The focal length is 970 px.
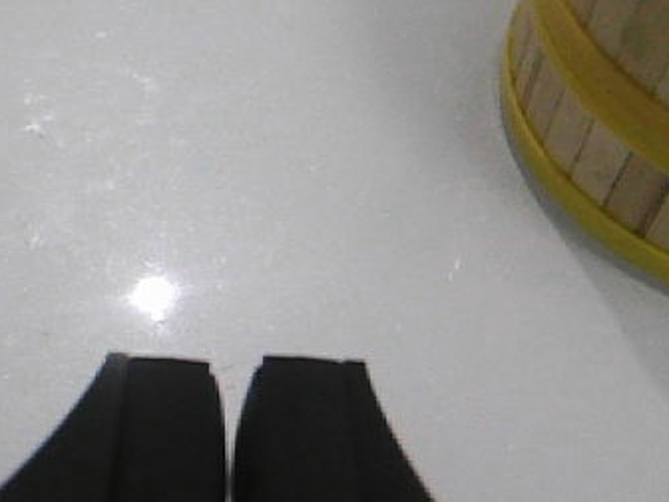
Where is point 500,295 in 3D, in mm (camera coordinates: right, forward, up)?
(62, 379, -17)

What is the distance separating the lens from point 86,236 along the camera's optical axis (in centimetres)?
37.8

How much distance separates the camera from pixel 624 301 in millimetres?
381

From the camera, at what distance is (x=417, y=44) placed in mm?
452

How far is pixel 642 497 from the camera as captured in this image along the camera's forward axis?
1.114ft

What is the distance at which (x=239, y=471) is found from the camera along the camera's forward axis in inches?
3.82

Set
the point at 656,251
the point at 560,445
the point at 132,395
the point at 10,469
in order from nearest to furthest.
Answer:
the point at 132,395 < the point at 10,469 < the point at 560,445 < the point at 656,251

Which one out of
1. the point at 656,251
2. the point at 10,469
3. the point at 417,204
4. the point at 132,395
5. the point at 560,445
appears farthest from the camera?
the point at 417,204

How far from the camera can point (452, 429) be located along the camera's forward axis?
0.35 metres

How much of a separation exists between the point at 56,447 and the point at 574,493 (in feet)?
0.91

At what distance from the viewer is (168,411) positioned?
102 millimetres

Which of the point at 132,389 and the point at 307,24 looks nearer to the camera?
the point at 132,389

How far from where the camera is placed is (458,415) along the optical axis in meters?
0.35

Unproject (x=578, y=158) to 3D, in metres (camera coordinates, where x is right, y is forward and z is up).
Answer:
(0.092, 0.381, 0.035)

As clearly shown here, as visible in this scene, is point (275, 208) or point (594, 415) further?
point (275, 208)

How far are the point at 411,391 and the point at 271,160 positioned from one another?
116mm

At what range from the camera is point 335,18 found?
457 mm

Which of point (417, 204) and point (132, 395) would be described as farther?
point (417, 204)

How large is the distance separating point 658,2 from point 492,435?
151 mm

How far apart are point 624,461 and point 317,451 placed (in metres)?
0.27

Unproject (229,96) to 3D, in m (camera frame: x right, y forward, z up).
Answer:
(-0.046, 0.426, 0.068)

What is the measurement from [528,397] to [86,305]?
16.3 centimetres

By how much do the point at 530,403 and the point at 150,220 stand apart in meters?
0.16
